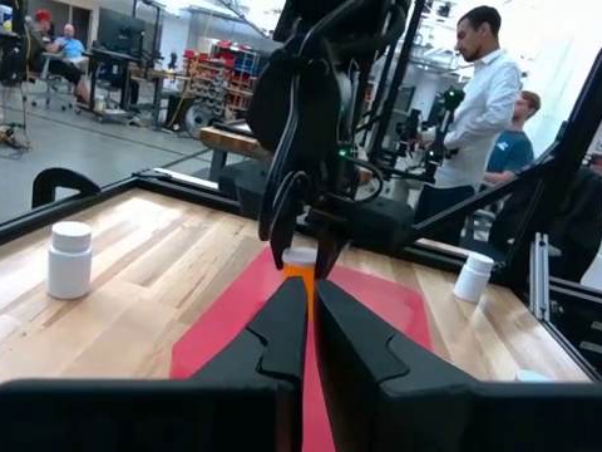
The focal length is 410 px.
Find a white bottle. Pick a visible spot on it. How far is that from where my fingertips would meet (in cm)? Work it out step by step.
Where the fingertips would meet: at (314, 301), depth ≈ 11.0 cm
White bottle: at (70, 232), depth ≈ 39.2 cm
Forward = object depth − fingertip depth = 39.2 − 11.0 = 28.2 cm
Right of the fingertips ≈ -21.0 cm
Down from the fingertips ≈ -1.6 cm
Straight-line distance = √(forward² + right² + down²) = √(28.2² + (-21.0)² + (-1.6)²) = 35.2 cm
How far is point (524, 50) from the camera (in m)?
3.673
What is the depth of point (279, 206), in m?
0.303
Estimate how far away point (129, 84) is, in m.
4.597
